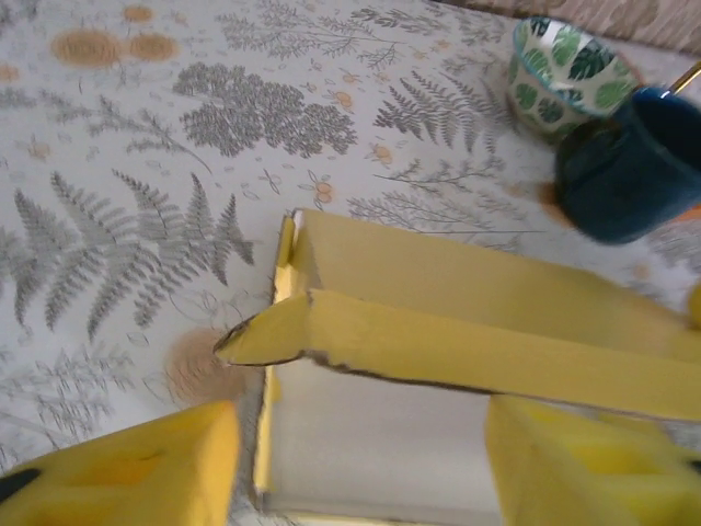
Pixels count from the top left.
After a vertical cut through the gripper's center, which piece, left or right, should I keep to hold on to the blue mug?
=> right
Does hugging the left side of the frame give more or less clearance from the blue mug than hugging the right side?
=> more
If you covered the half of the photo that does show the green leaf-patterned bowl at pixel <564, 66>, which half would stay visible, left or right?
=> left
